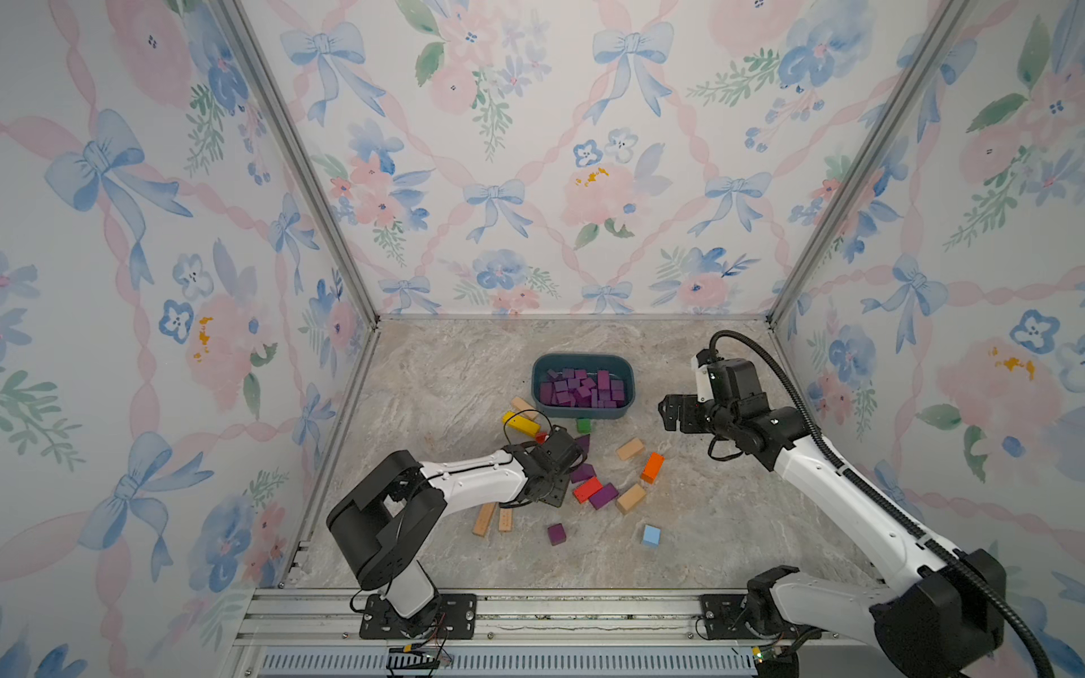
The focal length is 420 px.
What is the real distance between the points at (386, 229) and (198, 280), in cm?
47.8
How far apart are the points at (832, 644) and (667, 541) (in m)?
0.312
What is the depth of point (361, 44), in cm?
75.7
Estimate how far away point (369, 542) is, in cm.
51.8
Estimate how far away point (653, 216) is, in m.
1.019
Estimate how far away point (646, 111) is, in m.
0.849
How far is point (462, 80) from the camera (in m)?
0.803
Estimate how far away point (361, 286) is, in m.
1.170
